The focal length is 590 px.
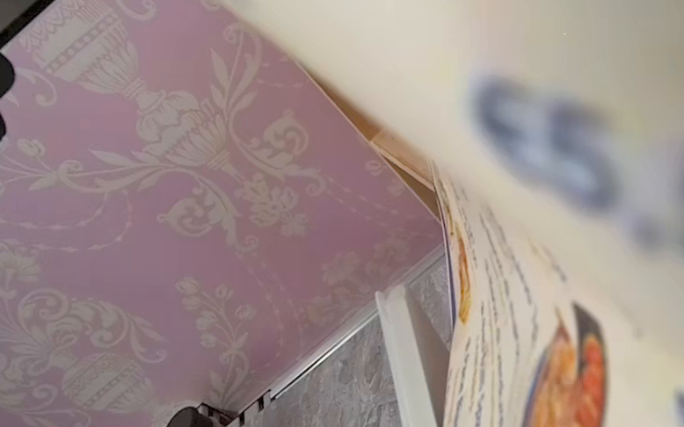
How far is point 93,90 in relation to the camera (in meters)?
0.632

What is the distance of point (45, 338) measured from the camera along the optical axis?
77.2 centimetres

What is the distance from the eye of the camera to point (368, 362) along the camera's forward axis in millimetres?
688

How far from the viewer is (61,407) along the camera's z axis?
0.826m

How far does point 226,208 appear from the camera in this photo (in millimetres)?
717

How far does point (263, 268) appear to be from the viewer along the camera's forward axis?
30.26 inches

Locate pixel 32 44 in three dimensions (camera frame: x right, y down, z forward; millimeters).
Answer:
(-260, -143, 605)

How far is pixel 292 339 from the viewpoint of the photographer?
0.832 metres

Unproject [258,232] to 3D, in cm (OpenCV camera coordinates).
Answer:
(-8.7, 1.8, 74.0)

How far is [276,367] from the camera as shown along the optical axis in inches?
33.50

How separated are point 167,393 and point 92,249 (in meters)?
0.218

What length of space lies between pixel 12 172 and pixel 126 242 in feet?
0.389

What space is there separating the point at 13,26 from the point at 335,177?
0.521 metres

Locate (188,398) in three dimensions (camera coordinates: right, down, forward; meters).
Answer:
(-0.180, 0.218, 0.853)

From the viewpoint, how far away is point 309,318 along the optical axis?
0.818 metres
